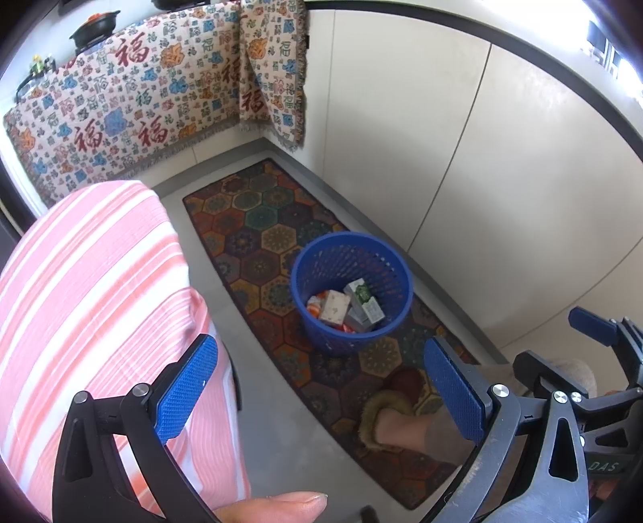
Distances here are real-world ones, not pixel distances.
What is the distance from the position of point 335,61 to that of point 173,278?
64.9cm

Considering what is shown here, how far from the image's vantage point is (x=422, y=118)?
43.2 cm

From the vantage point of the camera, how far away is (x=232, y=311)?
0.697m

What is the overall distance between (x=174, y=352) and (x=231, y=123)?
3.219ft

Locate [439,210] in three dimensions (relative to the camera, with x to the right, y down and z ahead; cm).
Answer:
(28.2, -13.5, 53.0)

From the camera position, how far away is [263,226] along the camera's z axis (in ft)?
2.865

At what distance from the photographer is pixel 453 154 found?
42.6 centimetres

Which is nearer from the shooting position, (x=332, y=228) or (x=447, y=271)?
(x=447, y=271)

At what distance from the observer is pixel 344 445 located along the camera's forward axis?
505 millimetres

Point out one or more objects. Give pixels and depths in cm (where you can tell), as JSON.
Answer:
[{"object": "pale box", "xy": [336, 308], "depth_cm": 62.2}, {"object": "green-and-white drink carton", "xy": [364, 300], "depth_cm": 61.5}, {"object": "blue perforated trash basket", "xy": [396, 284], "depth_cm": 52.5}, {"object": "pink striped cloth", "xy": [89, 302]}]

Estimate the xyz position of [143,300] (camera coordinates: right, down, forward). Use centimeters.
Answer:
(-18.6, 3.4, 21.5)

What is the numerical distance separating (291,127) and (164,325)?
0.796 metres

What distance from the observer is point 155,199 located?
315mm

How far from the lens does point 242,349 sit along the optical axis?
63.6cm

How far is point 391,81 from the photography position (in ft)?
1.402

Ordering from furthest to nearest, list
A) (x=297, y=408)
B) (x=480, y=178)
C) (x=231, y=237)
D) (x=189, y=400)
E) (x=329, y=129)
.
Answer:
(x=231, y=237) > (x=329, y=129) > (x=297, y=408) > (x=480, y=178) > (x=189, y=400)

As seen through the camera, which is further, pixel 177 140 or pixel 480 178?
pixel 177 140

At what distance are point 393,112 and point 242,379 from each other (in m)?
0.760
